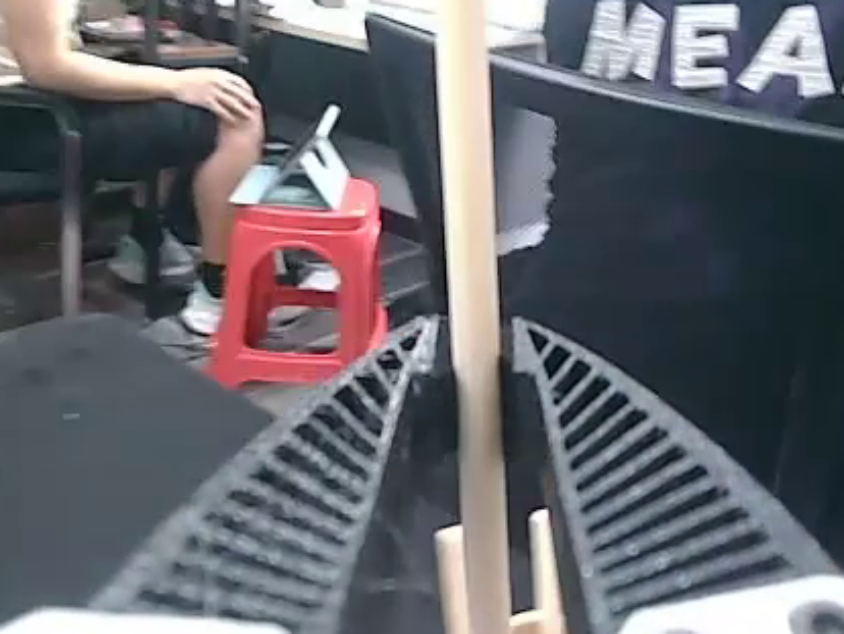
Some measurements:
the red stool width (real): 0.9 ft
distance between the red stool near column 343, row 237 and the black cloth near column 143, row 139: 1.4 ft
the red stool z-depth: 5.5 ft
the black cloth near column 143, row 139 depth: 5.7 ft
